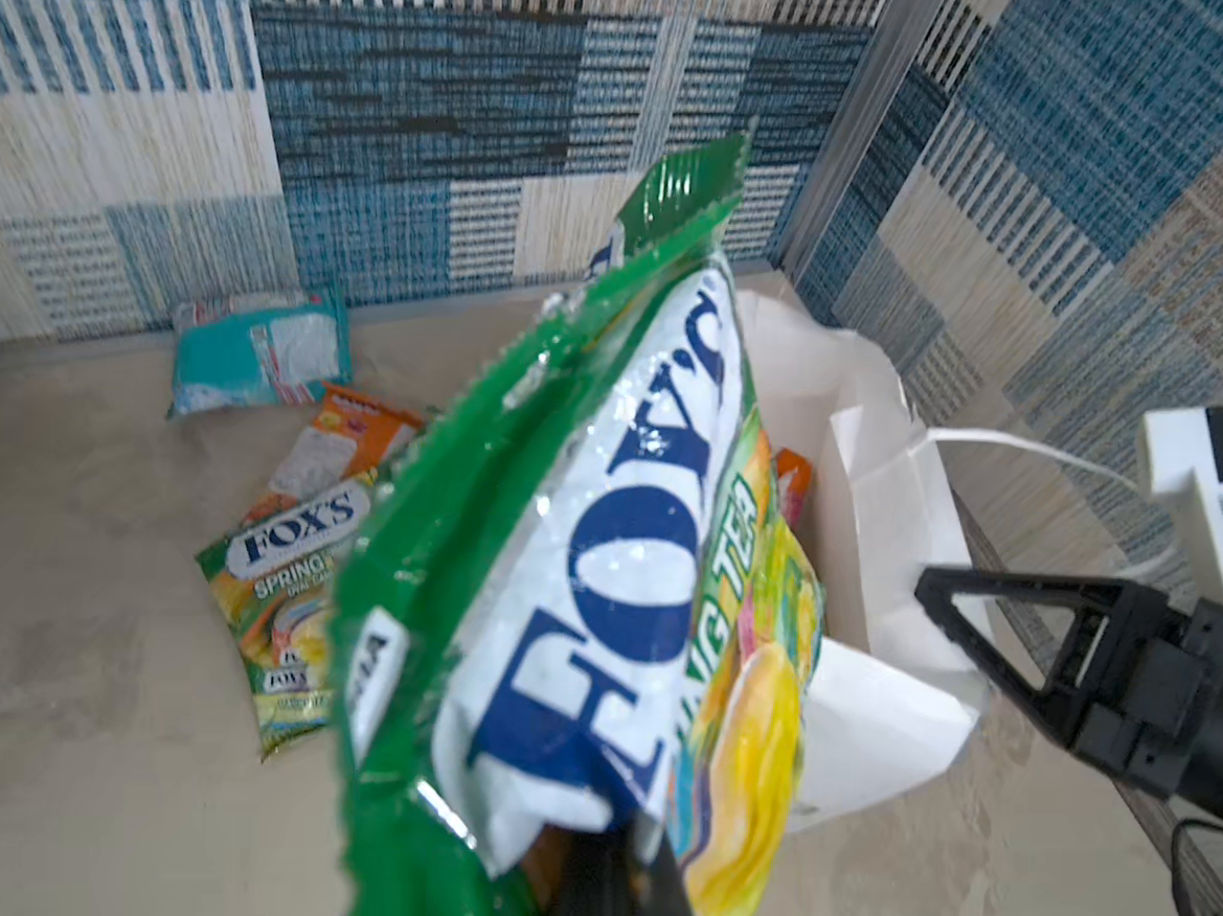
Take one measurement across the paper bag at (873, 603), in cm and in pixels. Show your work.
Actual size ≈ 22.6 cm
Endpoints: (847, 332), (892, 795)
Size in the image = √((892 − 847)² + (795 − 332)²) = 465 px
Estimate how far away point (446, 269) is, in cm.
71.5
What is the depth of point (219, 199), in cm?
56.6
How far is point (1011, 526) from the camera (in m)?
0.700
